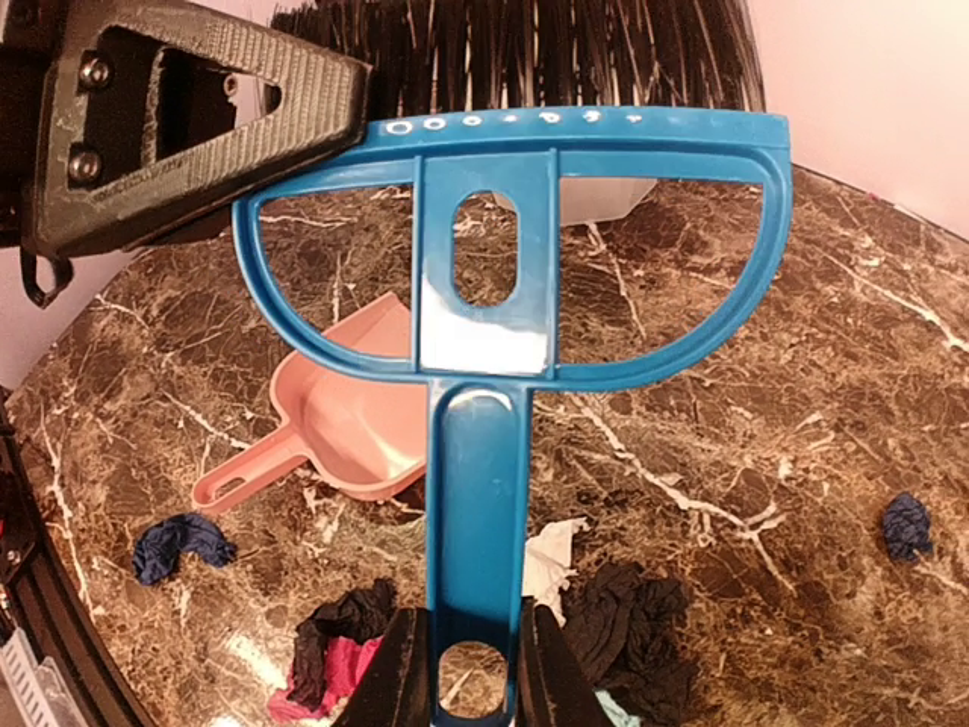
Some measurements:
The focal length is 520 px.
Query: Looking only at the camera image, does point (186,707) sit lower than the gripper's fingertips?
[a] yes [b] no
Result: a
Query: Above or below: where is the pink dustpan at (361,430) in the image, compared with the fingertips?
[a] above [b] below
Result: a
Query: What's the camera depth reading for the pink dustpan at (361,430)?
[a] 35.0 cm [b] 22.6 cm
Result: a
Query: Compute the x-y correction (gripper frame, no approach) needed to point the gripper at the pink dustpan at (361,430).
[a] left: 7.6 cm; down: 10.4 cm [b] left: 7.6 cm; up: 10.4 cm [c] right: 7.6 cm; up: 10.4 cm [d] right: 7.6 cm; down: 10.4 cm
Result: a
